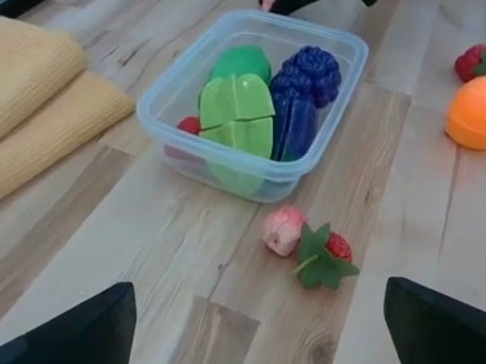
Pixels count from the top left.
Operator: Along the gripper's pointing direction, how far is the fingertip plane from the red strawberry at <338, 246>? (in millimeters)
Robot: about 123 mm
Operator: can u tell if the red strawberry at <338, 246> is left or right of gripper
Robot: right
